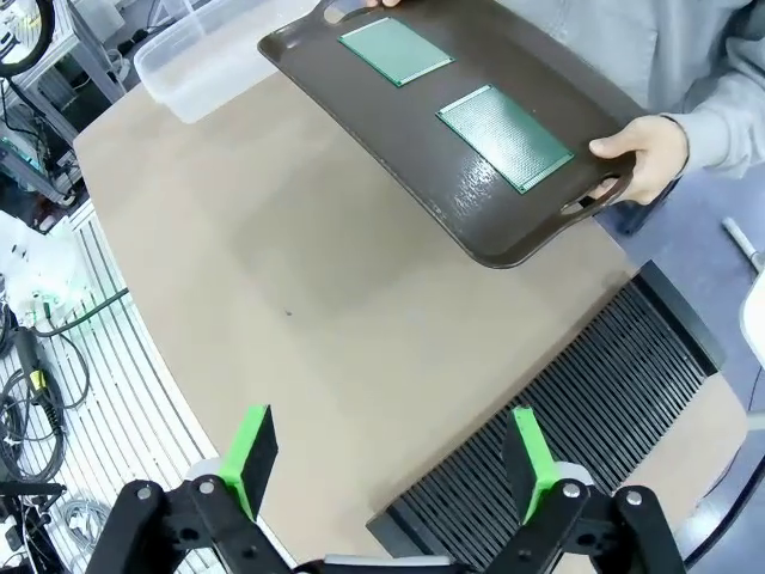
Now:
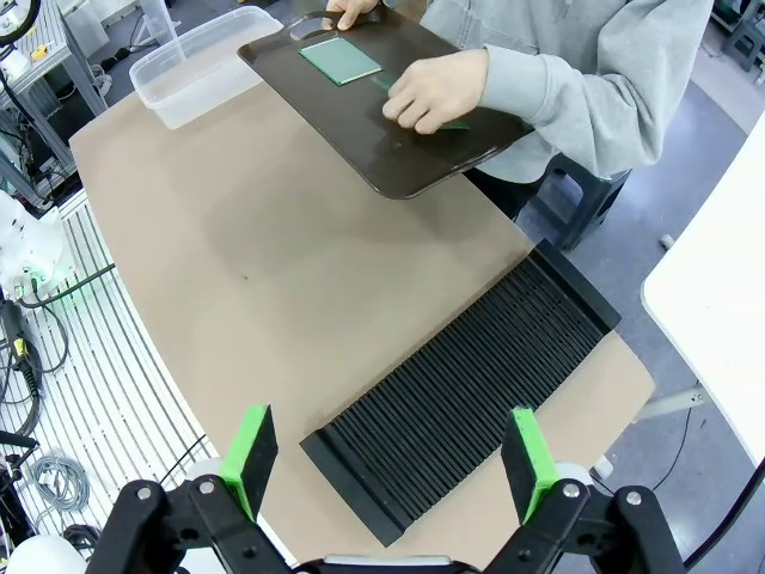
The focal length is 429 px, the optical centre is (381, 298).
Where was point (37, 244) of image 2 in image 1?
[46, 264]
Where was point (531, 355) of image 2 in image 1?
[631, 404]
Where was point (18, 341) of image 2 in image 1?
[35, 373]
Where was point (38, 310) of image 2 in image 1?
[54, 338]
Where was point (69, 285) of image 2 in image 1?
[86, 308]
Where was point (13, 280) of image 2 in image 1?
[24, 306]
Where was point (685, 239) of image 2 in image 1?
out of view
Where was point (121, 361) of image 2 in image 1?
[148, 397]
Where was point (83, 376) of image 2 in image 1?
[107, 412]
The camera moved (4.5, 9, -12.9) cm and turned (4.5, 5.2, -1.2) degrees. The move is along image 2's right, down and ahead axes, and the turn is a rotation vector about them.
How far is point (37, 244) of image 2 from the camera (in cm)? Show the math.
In image 1: (46, 264)
Lens distortion: too large to triangulate
Depth ~ 73.0 cm
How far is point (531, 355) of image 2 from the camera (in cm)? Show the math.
In image 1: (631, 404)
Lens distortion: too large to triangulate
Depth ~ 60.6 cm
